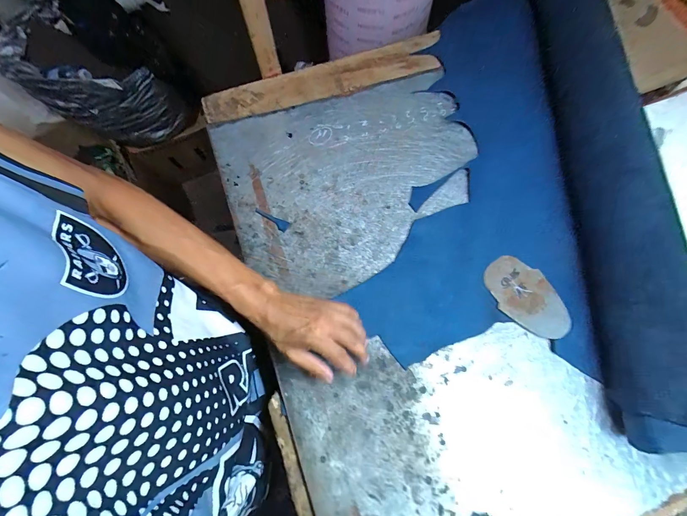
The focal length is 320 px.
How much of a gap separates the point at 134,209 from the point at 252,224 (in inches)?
7.34

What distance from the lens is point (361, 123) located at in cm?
57.7

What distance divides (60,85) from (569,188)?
55.29 inches

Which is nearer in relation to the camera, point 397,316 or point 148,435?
point 148,435

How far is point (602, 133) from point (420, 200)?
0.294 meters

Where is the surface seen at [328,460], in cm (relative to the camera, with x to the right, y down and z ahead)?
(-1.9, 26.1, 41.1)

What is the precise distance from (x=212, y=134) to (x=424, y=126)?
382 millimetres

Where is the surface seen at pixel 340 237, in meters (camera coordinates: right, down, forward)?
(-0.004, -0.033, 0.513)

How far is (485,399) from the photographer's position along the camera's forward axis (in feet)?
1.460

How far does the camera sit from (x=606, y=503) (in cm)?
40.9

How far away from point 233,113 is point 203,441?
1.746ft

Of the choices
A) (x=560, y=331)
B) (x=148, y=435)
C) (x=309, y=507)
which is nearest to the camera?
(x=148, y=435)

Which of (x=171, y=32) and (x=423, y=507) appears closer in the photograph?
(x=423, y=507)

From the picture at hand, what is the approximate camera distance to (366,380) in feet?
1.468

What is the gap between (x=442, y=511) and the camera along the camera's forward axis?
0.398 meters

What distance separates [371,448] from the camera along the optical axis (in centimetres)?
41.9

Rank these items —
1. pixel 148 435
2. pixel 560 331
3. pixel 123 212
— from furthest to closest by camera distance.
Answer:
pixel 560 331, pixel 123 212, pixel 148 435

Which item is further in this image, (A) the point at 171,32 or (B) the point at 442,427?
(A) the point at 171,32

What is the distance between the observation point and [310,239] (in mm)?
510

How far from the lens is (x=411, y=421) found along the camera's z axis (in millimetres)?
432

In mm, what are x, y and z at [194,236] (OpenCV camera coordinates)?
(-180, -26, 385)

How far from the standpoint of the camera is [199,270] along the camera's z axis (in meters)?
0.376

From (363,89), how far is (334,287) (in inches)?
14.83
